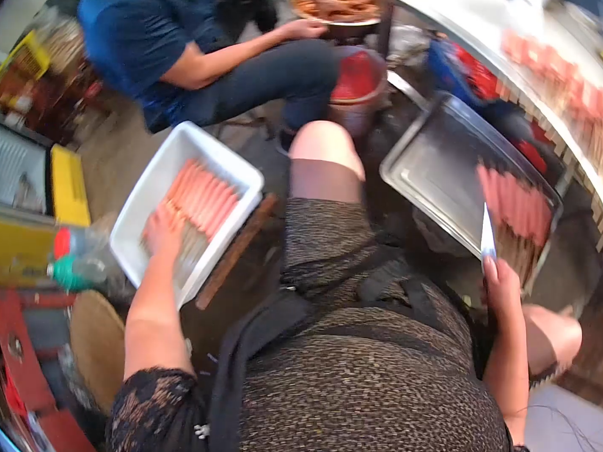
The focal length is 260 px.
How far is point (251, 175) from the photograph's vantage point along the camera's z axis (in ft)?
1.60

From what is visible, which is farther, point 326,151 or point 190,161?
point 190,161

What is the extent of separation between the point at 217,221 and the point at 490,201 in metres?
0.65

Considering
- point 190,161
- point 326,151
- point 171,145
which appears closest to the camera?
point 326,151

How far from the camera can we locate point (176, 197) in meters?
0.59

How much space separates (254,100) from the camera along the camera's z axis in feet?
1.88

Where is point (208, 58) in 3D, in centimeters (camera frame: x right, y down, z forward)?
(-20.7, -35.0, 44.4)

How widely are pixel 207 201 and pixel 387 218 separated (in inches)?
21.24

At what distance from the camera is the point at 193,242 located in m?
0.58

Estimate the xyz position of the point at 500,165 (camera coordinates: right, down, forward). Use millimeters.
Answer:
(507, -159, 513)

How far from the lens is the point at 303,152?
1.381 ft

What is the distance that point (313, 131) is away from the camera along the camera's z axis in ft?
1.41

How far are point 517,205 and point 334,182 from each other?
0.46m

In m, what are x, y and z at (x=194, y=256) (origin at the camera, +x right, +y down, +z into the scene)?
(-0.255, 0.071, 0.576)

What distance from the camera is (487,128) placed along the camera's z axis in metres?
0.53

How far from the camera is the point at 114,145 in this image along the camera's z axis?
141.6cm

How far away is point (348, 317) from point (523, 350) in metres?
0.31

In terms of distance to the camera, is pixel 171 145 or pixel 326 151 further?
pixel 171 145

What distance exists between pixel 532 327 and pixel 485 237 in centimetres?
20.1

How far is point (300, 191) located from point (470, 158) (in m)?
0.45

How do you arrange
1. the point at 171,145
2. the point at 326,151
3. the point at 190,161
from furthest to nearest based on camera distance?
the point at 190,161 → the point at 171,145 → the point at 326,151

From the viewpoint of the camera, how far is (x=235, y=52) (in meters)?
0.47
